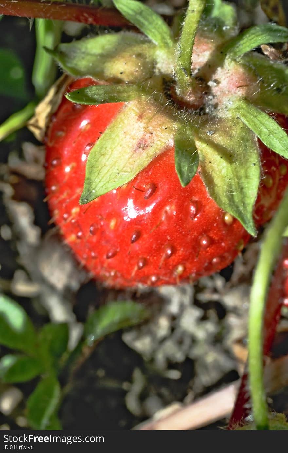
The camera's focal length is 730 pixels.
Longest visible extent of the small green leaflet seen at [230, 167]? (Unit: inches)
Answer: 0.5 inches.
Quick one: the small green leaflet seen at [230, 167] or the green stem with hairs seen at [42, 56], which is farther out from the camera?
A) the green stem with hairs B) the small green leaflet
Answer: A) the green stem with hairs
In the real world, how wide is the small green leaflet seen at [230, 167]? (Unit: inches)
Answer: 0.3 inches.
